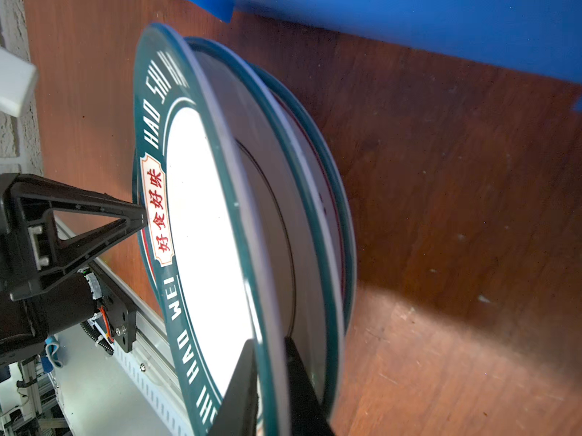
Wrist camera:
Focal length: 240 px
Between the spot at [394, 271] and the spot at [437, 236], what's the distance? I need it in millimetres. No need to be exact.

25

Between the spot at [541, 319] and the spot at [104, 162], what's the distance? I need it in millimetres. No need to be exact.

371

Between the spot at [401, 146] and the spot at [447, 380], what's the distance? I need it in millimetres. No need to be exact.

104

How far away does the spot at [104, 162] sit from the point where this was shot? I need it in millimetres. No need to be exact.

269

From the camera, how far is the spot at [511, 70]? I need it in millimetres. No need to be exact.

93

What's the camera depth reading for the spot at [541, 319]? I need it in millimetres. No need to be exact.

102

Please report the distance between the lens and the spot at [394, 271]. I need it in millimetres. No need to be exact.

125

From where this photo was taken, how far away is the spot at [401, 146]? I need it in millimetres. No need to be exact.

114

